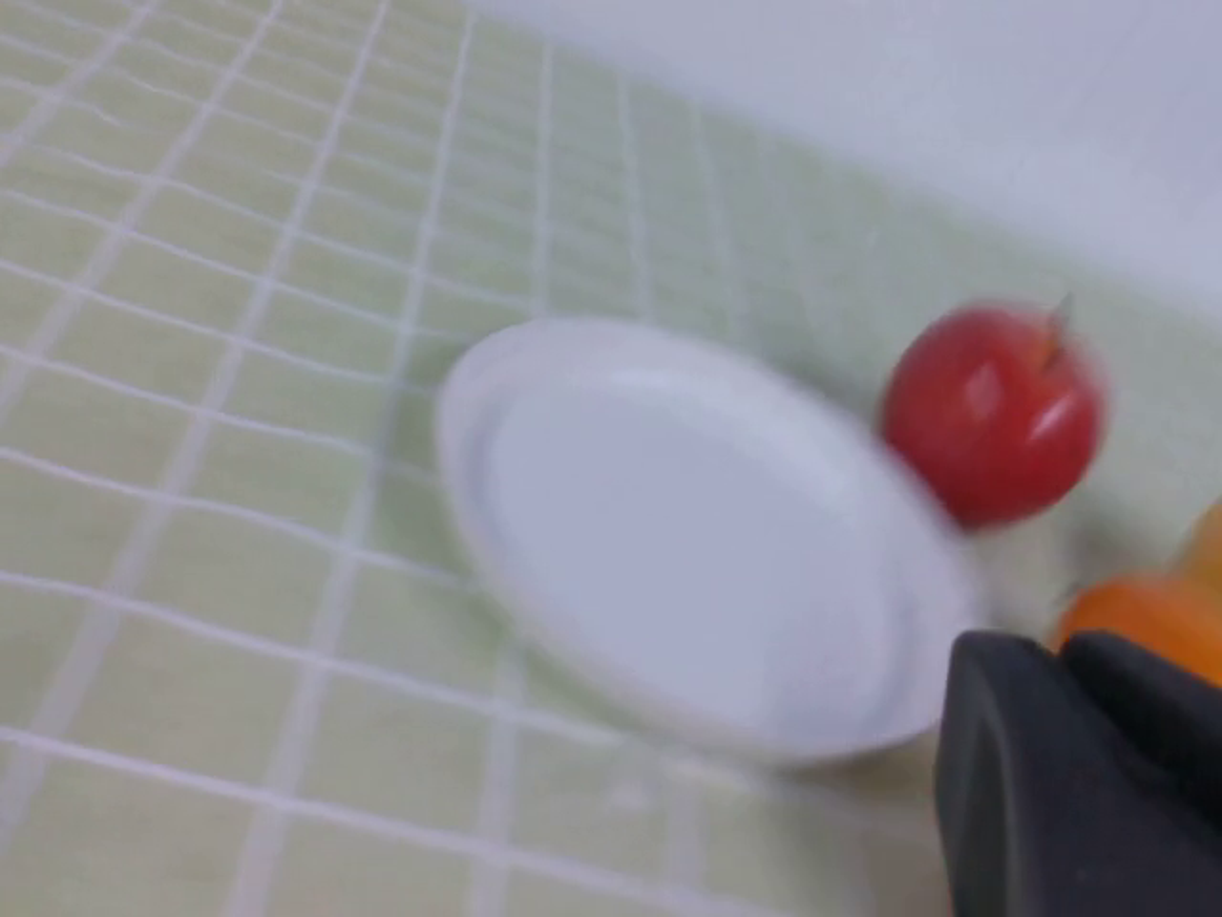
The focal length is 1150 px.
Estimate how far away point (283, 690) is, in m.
0.27
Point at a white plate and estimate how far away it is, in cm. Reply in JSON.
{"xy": [697, 533], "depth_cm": 37.7}
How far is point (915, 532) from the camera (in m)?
0.41
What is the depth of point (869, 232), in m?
0.69
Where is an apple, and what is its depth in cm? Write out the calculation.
Pixel: (995, 402)
Endpoints: (951, 312), (1036, 512)
Size in pixels = sqrt((1036 - 951)^2 + (512 - 312)^2) = 217 px
Real size ≈ 8.3 cm
Depth = focal length * real size / size in pixels = 1150 * 8.3 / 217 = 44.0 cm
